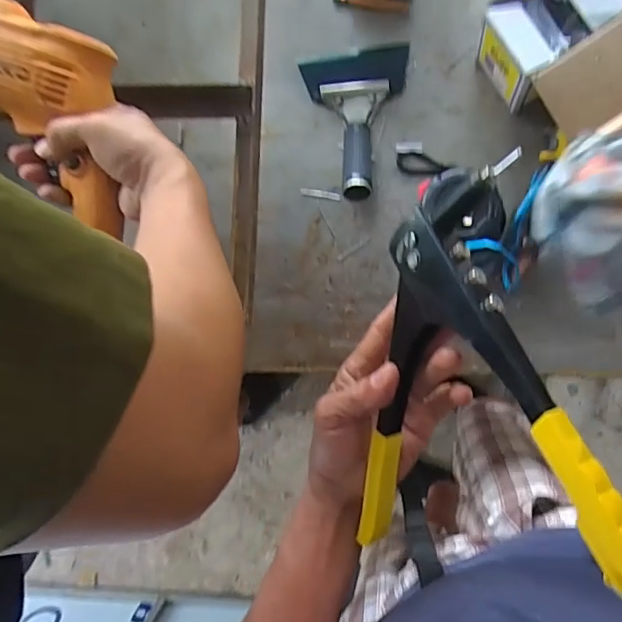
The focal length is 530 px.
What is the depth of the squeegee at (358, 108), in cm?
55.9
